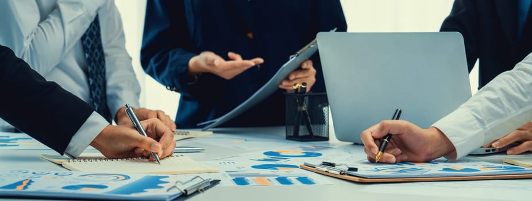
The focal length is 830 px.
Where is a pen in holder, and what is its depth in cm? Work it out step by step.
Location: (307, 115)
Edges: (300, 84), (312, 140)
Span in the image = sqrt((312 - 300)^2 + (140 - 84)^2) = 57 px
Physical span ≈ 11.3 cm
Distance from the camera = focal length * physical span / span in the image = 830 * 11.3 / 57 = 164.5 cm
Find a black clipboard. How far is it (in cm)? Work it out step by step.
Location: (269, 84)
Edges: (202, 129), (335, 30)
Span in the image = sqrt((335 - 202)^2 + (129 - 30)^2) = 166 px
Physical span ≈ 32.7 cm
Distance from the camera = focal length * physical span / span in the image = 830 * 32.7 / 166 = 163.5 cm
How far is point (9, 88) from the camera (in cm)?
129.7
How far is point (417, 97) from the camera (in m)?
1.475
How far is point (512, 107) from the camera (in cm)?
134.3
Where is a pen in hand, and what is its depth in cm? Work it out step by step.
Location: (139, 127)
Edges: (126, 104), (160, 164)
Span in the image = sqrt((160 - 126)^2 + (164 - 104)^2) = 69 px
Physical span ≈ 11.3 cm
Distance from the camera = focal length * physical span / span in the image = 830 * 11.3 / 69 = 135.9 cm
